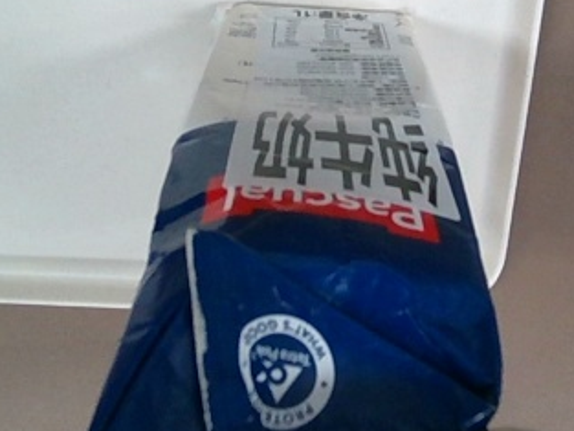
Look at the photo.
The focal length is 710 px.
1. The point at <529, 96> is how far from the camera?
27.6cm
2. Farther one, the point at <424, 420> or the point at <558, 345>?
the point at <558, 345>
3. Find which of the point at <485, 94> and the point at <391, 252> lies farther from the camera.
the point at <485, 94>
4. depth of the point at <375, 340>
11.7cm
